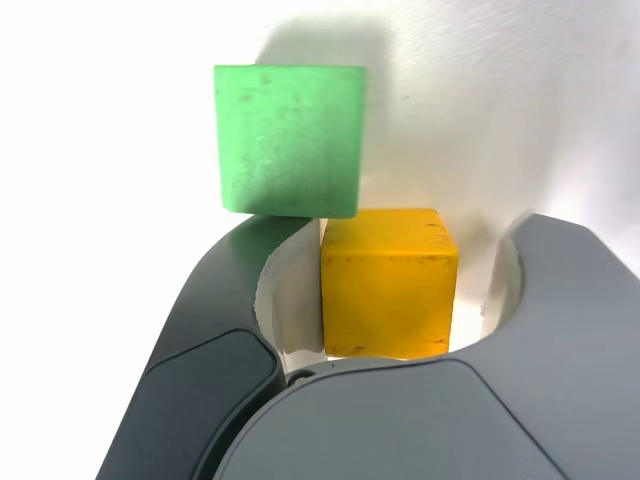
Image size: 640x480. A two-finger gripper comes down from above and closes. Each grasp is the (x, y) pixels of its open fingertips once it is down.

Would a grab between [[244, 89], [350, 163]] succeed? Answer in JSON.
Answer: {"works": false, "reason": "too_narrow"}

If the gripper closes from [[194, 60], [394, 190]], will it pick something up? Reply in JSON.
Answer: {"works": true}

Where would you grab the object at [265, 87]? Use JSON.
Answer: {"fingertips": [[210, 127], [397, 132]]}

